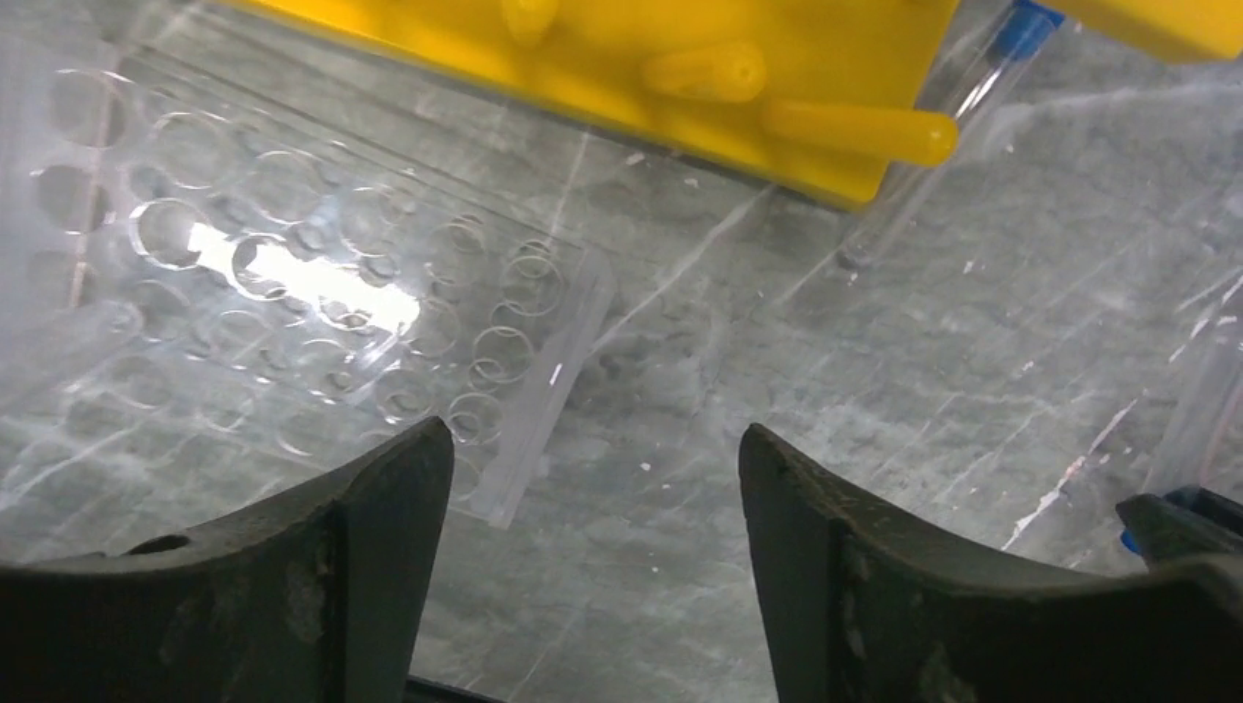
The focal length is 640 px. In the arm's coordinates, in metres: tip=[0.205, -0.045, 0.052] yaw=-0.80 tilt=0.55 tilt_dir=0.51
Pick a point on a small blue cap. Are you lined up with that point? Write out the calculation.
Small blue cap: pixel (1016, 50)
Where the gripper would land: (577, 357)
Offset right in the image ≈ 0.122 m
Offset up in the image ≈ 0.088 m
Image right, in the arm's axes = (cos(yaw), sin(yaw)) = (cos(-0.80), sin(-0.80)) = (0.697, -0.717)
Image up, in the arm's axes = (-sin(yaw), cos(yaw)) = (0.717, 0.697)
Move = offset right · image right + offset up · image up = 0.122 · (0.697, -0.717) + 0.088 · (0.717, 0.697) = (0.148, -0.026) m
New position = tip + move = (0.205, -0.045) + (0.148, -0.026) = (0.353, -0.071) m
Length of the move = √(0.148² + (-0.026)²) = 0.150 m
Lined up (within 0.02 m)? 0.150 ≥ 0.02, so no
